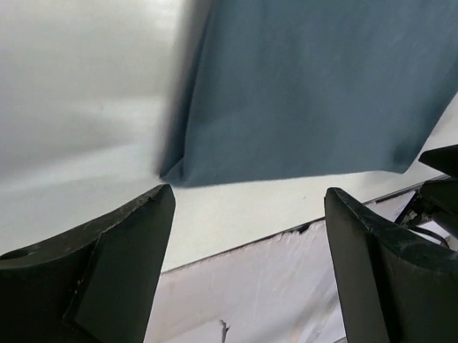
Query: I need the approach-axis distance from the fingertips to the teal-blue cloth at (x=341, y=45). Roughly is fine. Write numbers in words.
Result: nine centimetres
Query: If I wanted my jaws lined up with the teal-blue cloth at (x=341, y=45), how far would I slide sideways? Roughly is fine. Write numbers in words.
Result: five centimetres to the right
